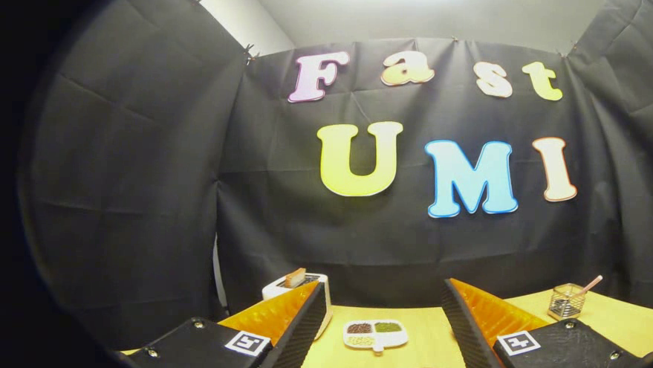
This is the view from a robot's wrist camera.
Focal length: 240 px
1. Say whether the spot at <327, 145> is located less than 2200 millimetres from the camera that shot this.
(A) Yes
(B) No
A
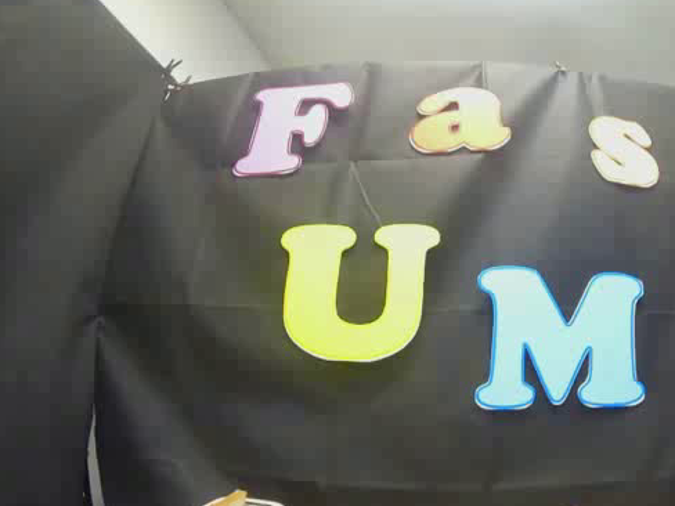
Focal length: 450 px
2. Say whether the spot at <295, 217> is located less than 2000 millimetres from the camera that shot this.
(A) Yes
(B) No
A
